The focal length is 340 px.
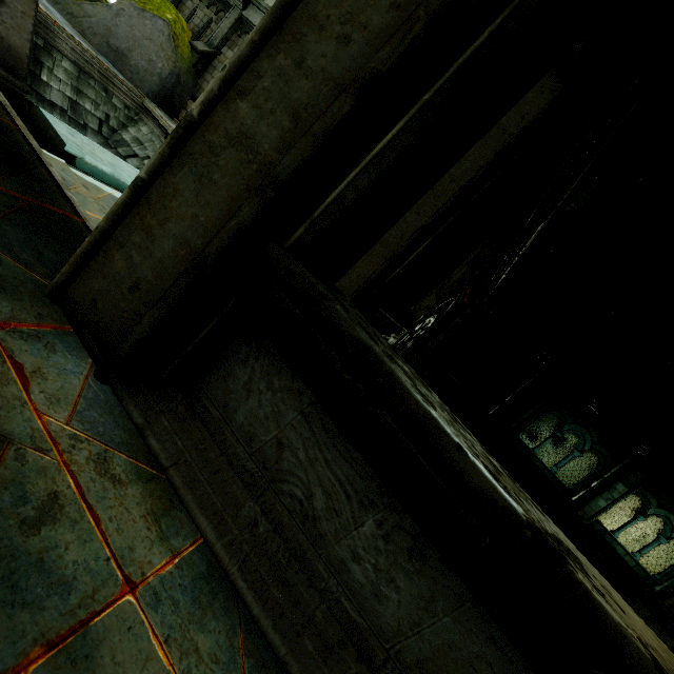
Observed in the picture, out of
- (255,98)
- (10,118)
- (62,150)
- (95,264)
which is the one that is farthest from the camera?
(62,150)

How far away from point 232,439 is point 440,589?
99cm

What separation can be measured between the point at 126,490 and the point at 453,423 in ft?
4.15

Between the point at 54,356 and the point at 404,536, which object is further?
the point at 54,356

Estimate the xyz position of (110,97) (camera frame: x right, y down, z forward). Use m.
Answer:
(-6.75, -7.13, 10.02)

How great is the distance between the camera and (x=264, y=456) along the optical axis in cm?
145

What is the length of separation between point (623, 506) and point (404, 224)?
29.2 m

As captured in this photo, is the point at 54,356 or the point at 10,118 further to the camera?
the point at 10,118

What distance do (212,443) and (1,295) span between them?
1.07 m

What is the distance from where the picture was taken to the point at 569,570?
0.99 meters

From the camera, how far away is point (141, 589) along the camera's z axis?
3.37ft

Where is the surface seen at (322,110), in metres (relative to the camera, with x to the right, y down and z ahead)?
(-0.05, -0.85, 1.26)

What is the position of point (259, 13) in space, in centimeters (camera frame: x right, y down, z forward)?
(-272, -1137, 1184)

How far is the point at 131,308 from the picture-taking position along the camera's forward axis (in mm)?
1473

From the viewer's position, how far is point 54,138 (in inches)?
157

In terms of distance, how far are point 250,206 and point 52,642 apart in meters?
1.37

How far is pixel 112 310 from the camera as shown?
150 cm

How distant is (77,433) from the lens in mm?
1228

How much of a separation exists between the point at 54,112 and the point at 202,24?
765 cm

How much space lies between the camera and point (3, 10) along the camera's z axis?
751 cm

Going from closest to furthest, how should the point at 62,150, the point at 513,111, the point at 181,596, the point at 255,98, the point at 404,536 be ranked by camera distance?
1. the point at 181,596
2. the point at 404,536
3. the point at 255,98
4. the point at 513,111
5. the point at 62,150

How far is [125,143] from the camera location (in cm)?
1023

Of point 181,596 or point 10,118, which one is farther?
point 10,118
